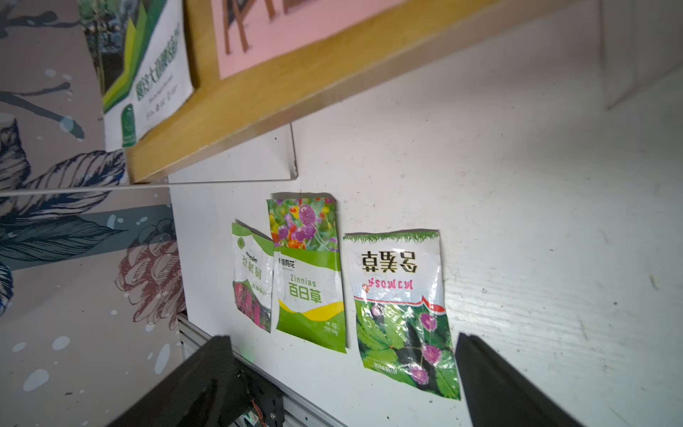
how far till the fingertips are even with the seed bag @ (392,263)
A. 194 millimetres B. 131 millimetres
B
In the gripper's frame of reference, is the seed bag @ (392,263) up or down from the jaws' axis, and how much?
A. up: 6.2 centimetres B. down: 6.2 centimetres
B
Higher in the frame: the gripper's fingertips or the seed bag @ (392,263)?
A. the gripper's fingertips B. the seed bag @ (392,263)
B
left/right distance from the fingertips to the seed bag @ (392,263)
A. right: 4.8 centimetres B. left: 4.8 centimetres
A
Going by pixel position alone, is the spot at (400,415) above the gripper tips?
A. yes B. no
B
